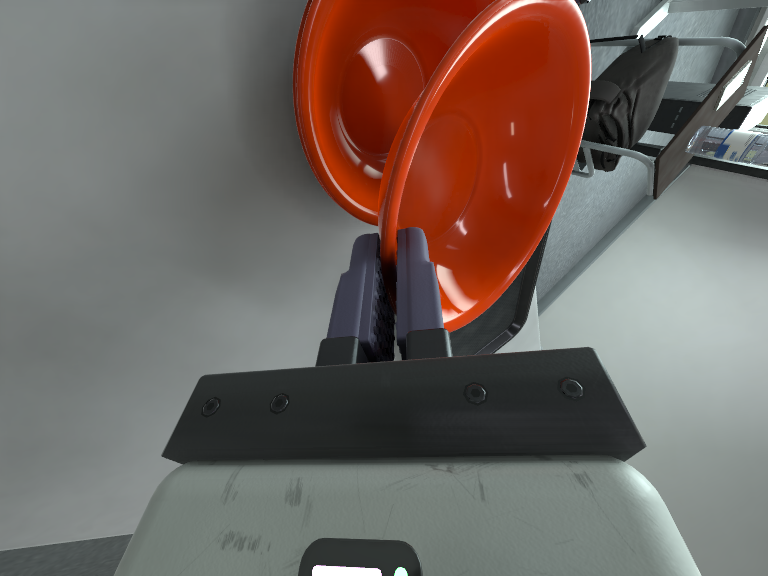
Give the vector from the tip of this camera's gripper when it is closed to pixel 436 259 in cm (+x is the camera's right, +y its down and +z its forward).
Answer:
(2.9, -0.8, 6.1)

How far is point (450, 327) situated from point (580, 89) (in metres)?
0.14

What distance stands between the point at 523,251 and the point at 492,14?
140 millimetres

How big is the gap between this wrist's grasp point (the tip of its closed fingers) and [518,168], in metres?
0.12

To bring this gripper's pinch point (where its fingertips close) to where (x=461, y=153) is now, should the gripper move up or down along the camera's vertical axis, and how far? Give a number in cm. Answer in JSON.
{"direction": "up", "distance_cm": 6.7}

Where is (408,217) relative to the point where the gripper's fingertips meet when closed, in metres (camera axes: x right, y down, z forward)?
(0.008, -0.029, 0.035)

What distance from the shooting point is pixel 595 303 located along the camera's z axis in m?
2.58

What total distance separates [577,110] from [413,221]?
102mm

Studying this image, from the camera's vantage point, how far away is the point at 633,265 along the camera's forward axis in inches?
102.45

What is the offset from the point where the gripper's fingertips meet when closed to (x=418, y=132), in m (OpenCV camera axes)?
(0.005, -0.038, -0.040)

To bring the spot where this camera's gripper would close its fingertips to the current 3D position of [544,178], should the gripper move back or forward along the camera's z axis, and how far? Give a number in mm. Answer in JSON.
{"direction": "forward", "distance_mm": 54}

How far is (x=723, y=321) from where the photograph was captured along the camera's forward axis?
84.81 inches

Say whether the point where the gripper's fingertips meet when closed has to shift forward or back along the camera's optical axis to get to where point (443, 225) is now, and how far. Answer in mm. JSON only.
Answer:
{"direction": "forward", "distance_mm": 60}

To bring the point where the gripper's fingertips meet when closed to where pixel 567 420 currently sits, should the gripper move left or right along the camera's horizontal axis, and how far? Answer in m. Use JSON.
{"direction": "right", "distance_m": 0.028}

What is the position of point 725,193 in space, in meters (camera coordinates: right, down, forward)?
(2.982, -0.825, 2.570)

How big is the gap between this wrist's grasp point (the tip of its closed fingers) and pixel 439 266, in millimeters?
69

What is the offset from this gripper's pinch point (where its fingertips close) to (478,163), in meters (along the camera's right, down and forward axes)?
(0.054, -0.068, 0.053)

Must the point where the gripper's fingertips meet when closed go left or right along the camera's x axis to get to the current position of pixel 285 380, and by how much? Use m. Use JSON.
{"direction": "left", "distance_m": 0.029}

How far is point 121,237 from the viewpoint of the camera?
0.565ft

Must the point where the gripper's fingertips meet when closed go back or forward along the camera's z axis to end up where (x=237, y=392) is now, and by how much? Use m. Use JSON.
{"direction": "back", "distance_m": 0.060}
